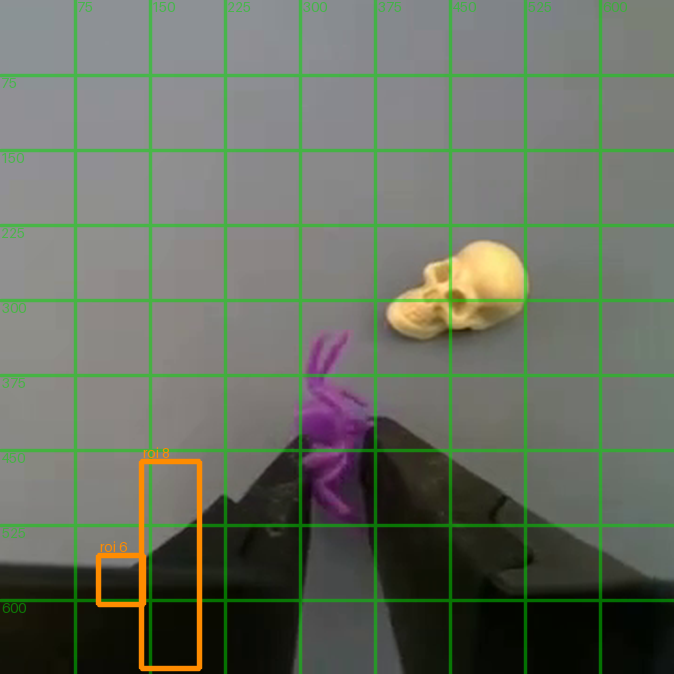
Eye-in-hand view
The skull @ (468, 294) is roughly 1.3cm across.
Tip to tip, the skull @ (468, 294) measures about 2.2cm.
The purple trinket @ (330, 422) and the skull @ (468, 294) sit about 2.9cm from each other.
